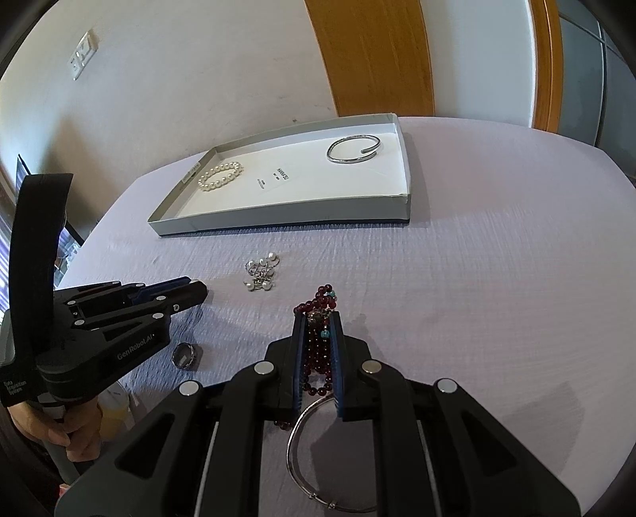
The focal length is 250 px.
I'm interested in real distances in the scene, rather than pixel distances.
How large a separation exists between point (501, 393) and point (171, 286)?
0.786ft

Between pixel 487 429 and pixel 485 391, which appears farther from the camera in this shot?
pixel 485 391

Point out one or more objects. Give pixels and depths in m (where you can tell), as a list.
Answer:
- dark ring (185, 355)
- round table (496, 259): 0.142 m
- silver bangle (314, 465)
- dark red bead bracelet (318, 350)

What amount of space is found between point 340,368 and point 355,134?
0.313 metres

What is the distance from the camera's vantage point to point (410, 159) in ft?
0.790

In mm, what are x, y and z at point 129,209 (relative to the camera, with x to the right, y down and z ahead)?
(-399, -107, 402)

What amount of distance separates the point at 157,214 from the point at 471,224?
13.78 inches

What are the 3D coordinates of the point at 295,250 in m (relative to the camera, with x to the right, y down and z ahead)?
(-0.017, -0.007, 0.196)

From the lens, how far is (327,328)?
10.8 centimetres

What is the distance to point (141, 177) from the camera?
0.545 meters

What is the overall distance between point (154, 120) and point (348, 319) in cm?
61.5

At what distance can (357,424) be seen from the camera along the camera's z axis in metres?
0.106

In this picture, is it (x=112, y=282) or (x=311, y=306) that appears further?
(x=112, y=282)

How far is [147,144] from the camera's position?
48.0cm

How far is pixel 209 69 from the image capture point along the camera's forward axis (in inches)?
12.65

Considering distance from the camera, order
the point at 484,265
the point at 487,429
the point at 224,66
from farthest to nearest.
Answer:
the point at 224,66
the point at 484,265
the point at 487,429

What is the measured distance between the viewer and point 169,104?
386 mm

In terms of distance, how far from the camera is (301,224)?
0.213 m
